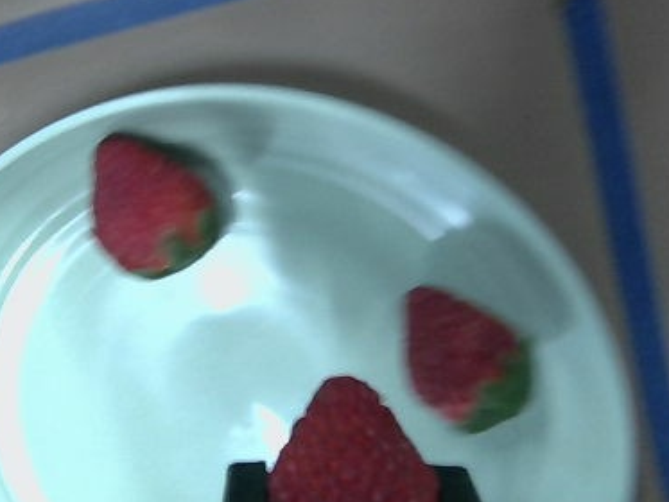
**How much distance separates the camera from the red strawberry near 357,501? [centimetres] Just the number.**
13.7

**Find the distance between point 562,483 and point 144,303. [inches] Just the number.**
4.9

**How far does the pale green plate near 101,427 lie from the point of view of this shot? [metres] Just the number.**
0.241

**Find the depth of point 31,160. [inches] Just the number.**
8.1

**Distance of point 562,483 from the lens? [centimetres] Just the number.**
23.0

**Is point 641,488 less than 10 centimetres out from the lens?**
no

